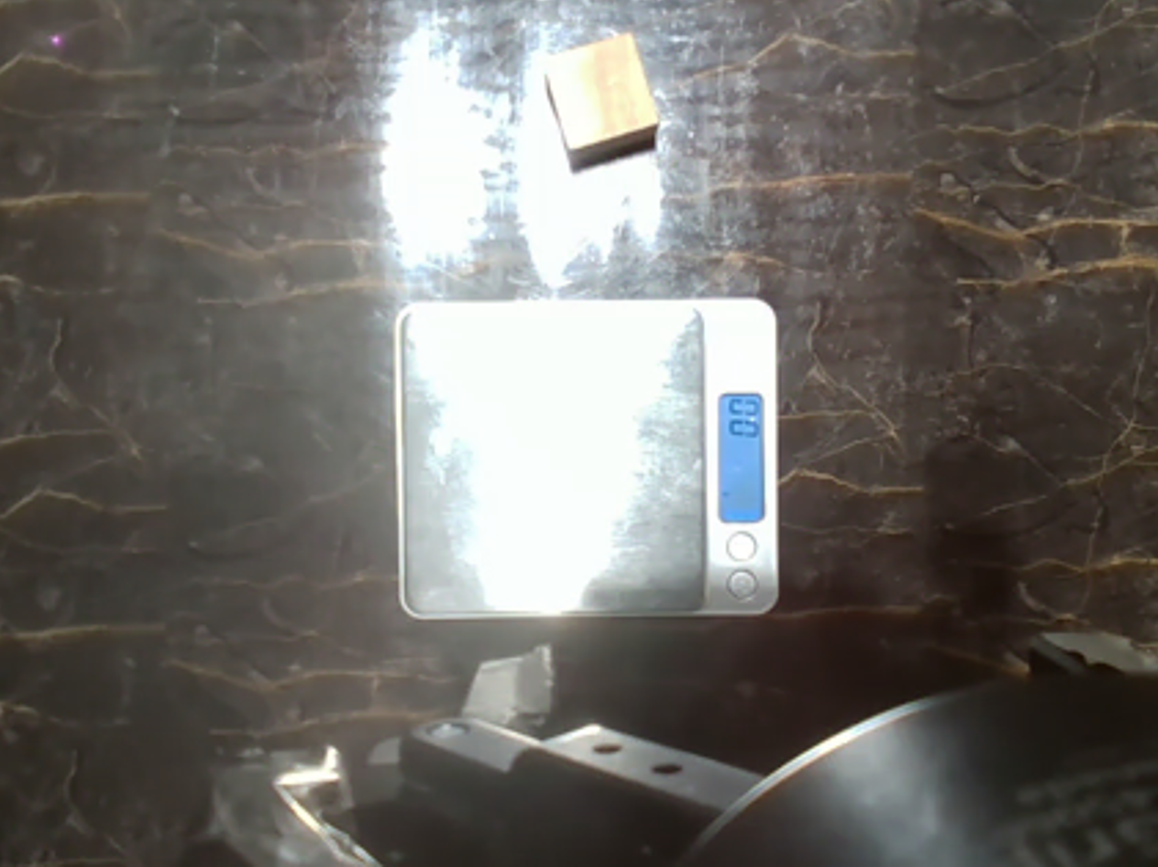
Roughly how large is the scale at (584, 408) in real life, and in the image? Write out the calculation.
Real size ≈ 12.6 cm
Edges: (400, 460), (774, 456)
Apparent size = sqrt((774 - 400)^2 + (460 - 456)^2) = 374 px
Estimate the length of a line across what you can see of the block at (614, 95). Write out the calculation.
Real size ≈ 2.9 cm
Edges: (558, 113), (647, 86)
Apparent size = sqrt((647 - 558)^2 + (113 - 86)^2) = 93 px
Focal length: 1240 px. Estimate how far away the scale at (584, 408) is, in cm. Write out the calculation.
Depth = focal length * real size / apparent size = 1240 * 12.6 / 374 = 41.8 cm
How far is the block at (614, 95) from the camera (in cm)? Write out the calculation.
Depth = focal length * real size / apparent size = 1240 * 2.9 / 93 = 38.7 cm
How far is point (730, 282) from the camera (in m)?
0.42
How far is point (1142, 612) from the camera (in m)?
0.42
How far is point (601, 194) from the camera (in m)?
0.42
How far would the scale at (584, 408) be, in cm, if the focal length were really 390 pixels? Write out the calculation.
Depth = focal length * real size / apparent size = 390 * 12.6 / 374 = 13.1 cm
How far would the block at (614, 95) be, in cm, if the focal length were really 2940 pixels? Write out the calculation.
Depth = focal length * real size / apparent size = 2940 * 2.9 / 93 = 91.7 cm
